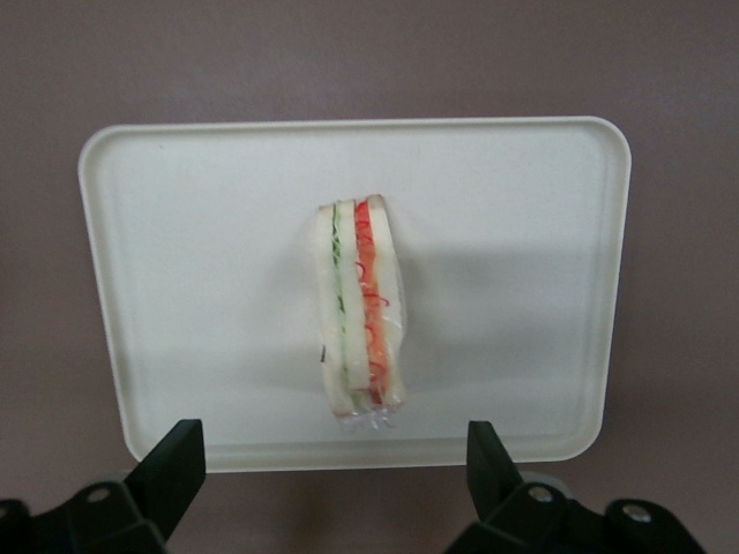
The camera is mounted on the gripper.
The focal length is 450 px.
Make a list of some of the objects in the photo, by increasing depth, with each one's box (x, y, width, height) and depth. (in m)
wrapped sandwich: [315, 195, 90, 231]; 0.265 m
white tray: [79, 118, 551, 353]; 0.326 m

